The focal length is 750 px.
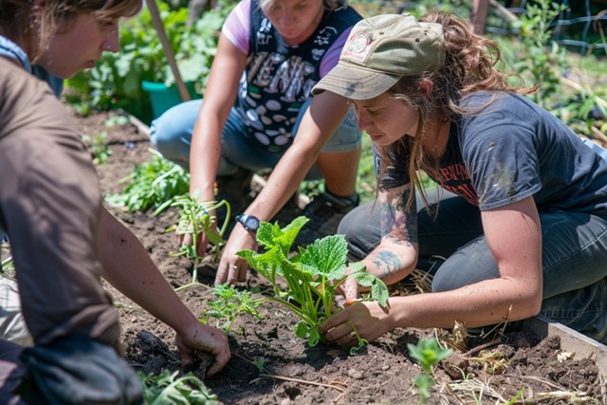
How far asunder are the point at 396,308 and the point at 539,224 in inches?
20.0

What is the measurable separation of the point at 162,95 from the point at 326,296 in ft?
9.38

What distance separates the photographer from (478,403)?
7.23 feet

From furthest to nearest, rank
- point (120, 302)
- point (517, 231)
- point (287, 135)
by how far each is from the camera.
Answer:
point (287, 135)
point (120, 302)
point (517, 231)

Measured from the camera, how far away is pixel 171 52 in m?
4.38

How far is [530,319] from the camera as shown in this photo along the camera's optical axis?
8.47 feet

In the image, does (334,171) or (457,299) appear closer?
(457,299)

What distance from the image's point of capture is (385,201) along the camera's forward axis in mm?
2889

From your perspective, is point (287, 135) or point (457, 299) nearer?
point (457, 299)

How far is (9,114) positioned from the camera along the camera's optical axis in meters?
1.41

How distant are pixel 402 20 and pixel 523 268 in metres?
0.86

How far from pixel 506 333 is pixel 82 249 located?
171 cm

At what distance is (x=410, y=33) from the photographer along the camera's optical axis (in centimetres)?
232

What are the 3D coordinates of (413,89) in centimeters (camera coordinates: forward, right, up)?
(235, 35, 36)

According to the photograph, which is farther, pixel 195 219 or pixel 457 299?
pixel 195 219

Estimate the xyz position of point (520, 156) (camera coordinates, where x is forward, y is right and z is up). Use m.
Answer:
(2.24, 0.65, 0.14)

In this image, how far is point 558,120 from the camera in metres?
2.58

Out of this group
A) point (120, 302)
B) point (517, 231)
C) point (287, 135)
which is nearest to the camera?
point (517, 231)

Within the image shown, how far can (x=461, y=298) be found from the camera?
236 centimetres

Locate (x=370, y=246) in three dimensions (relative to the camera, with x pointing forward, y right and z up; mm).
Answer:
(3115, 279, -182)

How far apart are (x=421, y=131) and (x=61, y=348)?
4.74 ft

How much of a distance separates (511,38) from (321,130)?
4977 mm

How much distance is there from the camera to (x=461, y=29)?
2465mm
